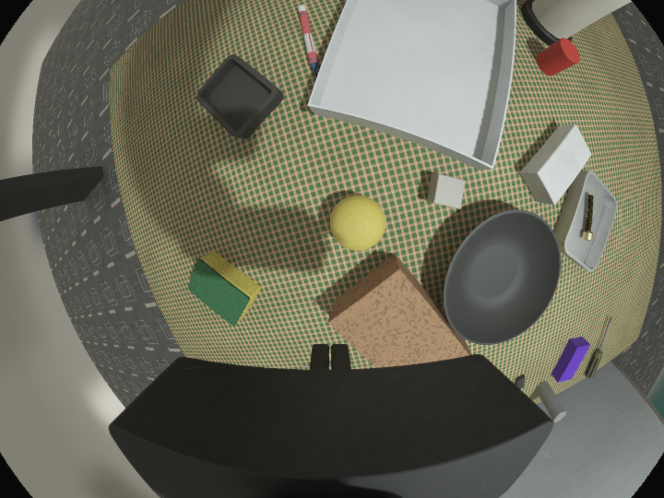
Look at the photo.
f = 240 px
Operator: Could you estimate how far the pen seen at (308, 39) is from the camera? In centimetres, please. No need to be exact. Format: JSON
Robot: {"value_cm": 21}
Operator: Could you estimate how far the tray seen at (239, 97) is from the camera? In centimetres, please. No need to be exact. Format: JSON
Robot: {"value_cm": 25}
Operator: Could you estimate how far the sponge seen at (222, 288) is from the camera? In centimetres, please. No need to be exact. Format: JSON
Robot: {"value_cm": 28}
Operator: Could you estimate how far the box seen at (395, 319) is from the camera? In centimetres, please. No need to be exact. Format: JSON
Robot: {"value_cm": 24}
Operator: Could you estimate how far the bowl seen at (502, 278) is from the camera? In centimetres, please. No need to be exact. Format: JSON
Robot: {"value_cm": 26}
Operator: Could you estimate how far the cube seen at (445, 191) is from the camera? In centimetres, please. No need to be exact. Format: JSON
Robot: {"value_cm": 22}
Operator: Given the surface at (200, 84) and the ball seen at (357, 222), return the one closer to the camera. Format: JSON
Robot: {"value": "ball seen at (357, 222)"}
